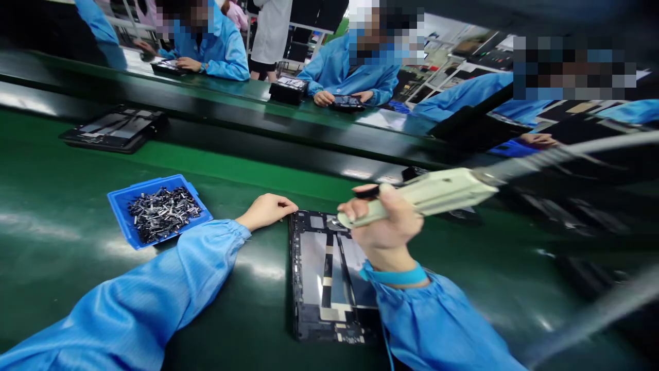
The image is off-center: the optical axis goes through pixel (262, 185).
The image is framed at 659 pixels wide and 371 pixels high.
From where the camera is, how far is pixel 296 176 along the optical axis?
48.6 centimetres

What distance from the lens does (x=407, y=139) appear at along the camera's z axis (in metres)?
0.863

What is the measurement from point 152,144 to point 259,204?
1.283 ft

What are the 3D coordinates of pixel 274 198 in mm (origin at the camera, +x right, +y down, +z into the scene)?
(23, 32, 312)

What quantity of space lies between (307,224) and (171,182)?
29.8 cm

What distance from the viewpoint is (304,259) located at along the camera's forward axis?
27.9cm

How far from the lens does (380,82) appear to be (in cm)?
98.6

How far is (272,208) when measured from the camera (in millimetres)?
291

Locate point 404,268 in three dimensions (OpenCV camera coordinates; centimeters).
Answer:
(16.4, 12.6, 18.7)

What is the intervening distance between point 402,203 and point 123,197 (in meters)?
0.393

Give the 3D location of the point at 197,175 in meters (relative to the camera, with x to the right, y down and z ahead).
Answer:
(-0.163, -0.035, 0.405)

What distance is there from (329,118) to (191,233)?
971mm

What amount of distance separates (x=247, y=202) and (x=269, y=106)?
2.374 ft

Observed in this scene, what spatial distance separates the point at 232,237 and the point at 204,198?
0.167 metres

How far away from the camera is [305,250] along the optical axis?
0.291 meters

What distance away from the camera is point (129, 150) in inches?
16.15

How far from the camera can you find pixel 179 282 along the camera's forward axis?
19.6cm

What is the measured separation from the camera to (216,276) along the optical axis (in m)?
0.214
